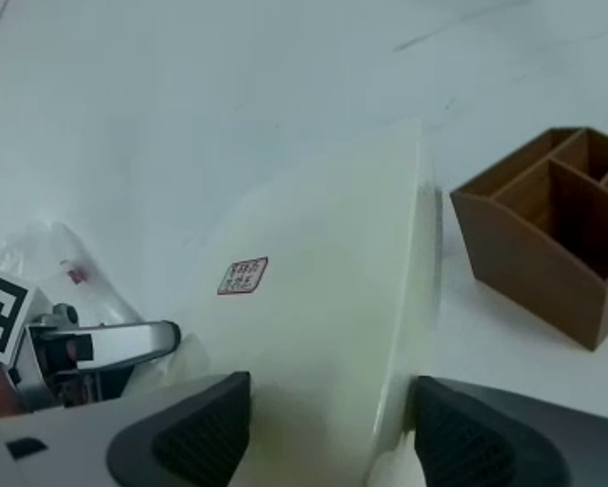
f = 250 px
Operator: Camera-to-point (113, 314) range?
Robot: Looks like 86.2 centimeters.
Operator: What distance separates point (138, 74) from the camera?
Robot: The camera is 49.2 centimeters from point (138, 74).
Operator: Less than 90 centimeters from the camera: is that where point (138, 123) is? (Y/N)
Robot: Y.
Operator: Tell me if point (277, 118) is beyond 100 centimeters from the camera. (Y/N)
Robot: N.
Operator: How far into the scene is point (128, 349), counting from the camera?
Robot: I'd say 15.1 centimeters.
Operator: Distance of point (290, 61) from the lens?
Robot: 44.0 centimeters, roughly.
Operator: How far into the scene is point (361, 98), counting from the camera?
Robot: That's 45.0 centimeters.
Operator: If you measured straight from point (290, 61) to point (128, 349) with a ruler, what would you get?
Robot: ~52.6 centimeters
